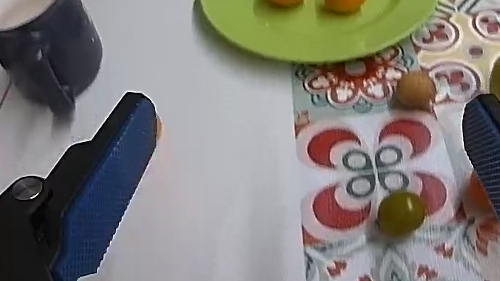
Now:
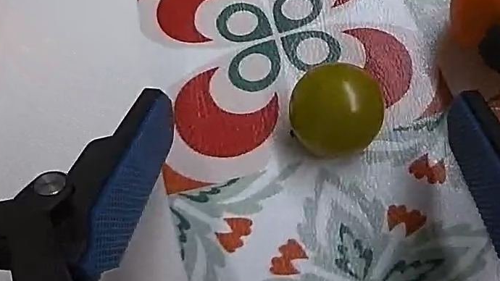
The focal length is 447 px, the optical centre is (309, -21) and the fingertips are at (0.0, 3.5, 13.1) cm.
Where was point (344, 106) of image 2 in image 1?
[405, 210]
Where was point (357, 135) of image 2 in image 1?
[409, 227]
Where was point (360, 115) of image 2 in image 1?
[413, 215]
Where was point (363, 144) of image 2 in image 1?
[411, 231]
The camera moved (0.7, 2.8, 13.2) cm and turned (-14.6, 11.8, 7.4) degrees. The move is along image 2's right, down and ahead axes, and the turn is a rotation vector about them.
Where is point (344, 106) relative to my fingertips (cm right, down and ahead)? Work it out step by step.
Same point in image 1: (405, 210)
Lens distortion: too large to triangulate
Depth ~ 11.7 cm
Right of the camera = (x - centre x) * depth / focal length = (344 - 309) * 11.7 / 447 = 0.9 cm
Down from the camera = (y - centre y) * depth / focal length = (106 - (-21)) * 11.7 / 447 = 3.3 cm
From the fingertips = (right, down, depth) - fingertips = (0.9, 3.3, 11.7) - (0.0, 3.5, 13.1) = (0.9, -0.2, -1.4) cm
If I closed now, would that point be between the fingertips? yes
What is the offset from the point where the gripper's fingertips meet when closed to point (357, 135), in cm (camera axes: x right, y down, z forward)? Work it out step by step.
Same point in image 1: (409, 227)
Lens distortion: too large to triangulate
Depth ~ 11.7 cm
Right of the camera ~ 1.3 cm
Down from the camera ~ 4.3 cm
From the fingertips = (right, down, depth) - fingertips = (1.3, 4.3, 11.7) - (0.0, 3.5, 13.1) = (1.3, 0.8, -1.4) cm
If I closed now, would that point be between the fingertips? yes
